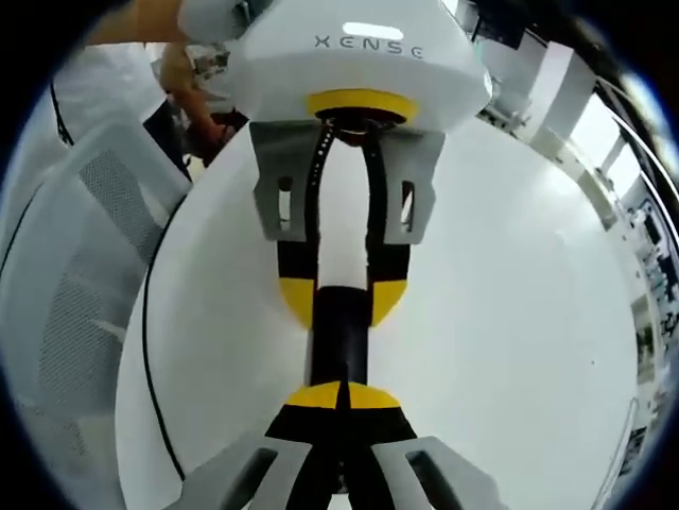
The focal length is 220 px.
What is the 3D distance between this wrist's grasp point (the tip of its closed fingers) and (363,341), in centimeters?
2.1

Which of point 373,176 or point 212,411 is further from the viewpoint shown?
point 212,411

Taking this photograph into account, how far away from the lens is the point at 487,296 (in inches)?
7.47

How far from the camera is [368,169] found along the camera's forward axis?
105 mm

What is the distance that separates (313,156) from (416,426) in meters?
0.189

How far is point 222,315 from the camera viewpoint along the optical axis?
160 mm

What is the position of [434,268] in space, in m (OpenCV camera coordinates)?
(0.087, -0.002, 0.198)

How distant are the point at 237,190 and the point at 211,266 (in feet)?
0.319

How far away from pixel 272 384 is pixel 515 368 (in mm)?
223

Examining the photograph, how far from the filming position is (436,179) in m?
0.264

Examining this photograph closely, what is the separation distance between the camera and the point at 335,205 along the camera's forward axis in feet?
0.727

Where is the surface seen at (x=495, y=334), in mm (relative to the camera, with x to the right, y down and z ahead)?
(149, 61, 172)

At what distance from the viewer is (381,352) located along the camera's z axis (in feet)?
0.525

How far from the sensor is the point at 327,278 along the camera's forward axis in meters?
0.183

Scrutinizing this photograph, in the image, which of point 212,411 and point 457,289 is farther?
point 457,289

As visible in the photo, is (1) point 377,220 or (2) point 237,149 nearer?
(1) point 377,220

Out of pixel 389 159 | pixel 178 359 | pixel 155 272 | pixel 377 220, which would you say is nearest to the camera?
pixel 389 159

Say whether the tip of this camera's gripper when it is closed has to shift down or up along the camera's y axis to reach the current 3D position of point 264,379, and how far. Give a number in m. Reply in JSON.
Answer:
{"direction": "down", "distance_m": 0.024}

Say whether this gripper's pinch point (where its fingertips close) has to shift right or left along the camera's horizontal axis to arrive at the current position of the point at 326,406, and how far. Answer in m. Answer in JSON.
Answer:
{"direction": "left", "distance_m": 0.017}

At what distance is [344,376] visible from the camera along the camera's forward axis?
0.126 metres

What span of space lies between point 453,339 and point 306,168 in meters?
0.171

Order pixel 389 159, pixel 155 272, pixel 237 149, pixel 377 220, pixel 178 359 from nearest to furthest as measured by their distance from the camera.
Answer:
1. pixel 389 159
2. pixel 377 220
3. pixel 178 359
4. pixel 155 272
5. pixel 237 149

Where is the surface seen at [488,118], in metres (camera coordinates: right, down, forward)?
(1.591, -1.646, 1.608)

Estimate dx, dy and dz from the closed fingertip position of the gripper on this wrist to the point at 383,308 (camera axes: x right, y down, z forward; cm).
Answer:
(1.6, -3.1, 1.3)

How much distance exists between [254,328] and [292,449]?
4.86 inches

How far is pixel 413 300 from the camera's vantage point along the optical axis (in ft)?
0.595
